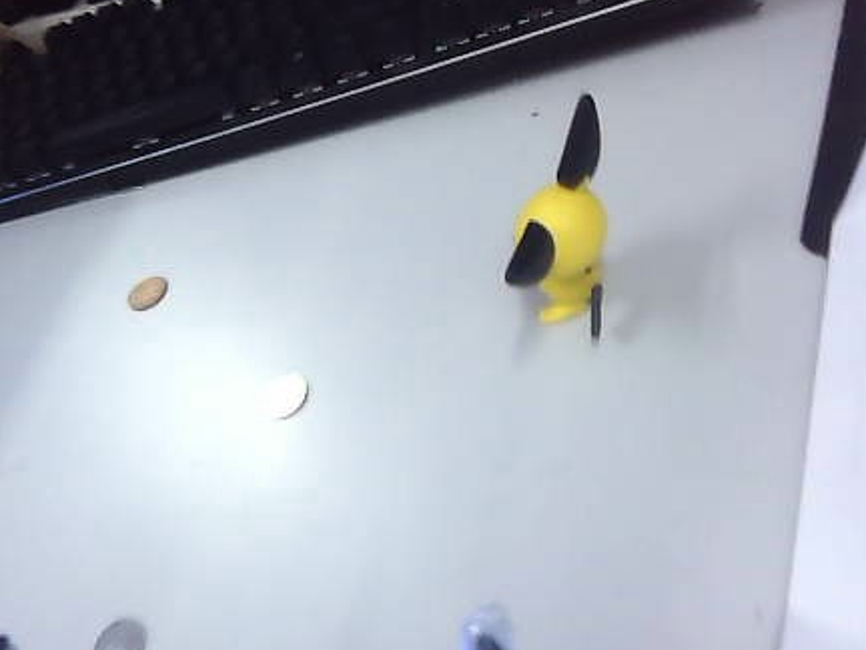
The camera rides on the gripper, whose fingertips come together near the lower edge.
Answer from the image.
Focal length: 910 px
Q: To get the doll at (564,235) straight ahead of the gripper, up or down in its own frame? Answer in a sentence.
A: In the gripper's own frame, the vertical direction toward the doll at (564,235) is down.
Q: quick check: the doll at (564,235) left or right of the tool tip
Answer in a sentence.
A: In this image, the doll at (564,235) sits on the gripper's right.
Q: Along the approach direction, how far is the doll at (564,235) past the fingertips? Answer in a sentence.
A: In the gripper's forward direction, the gap from the tips to the doll at (564,235) measures 20 centimetres.
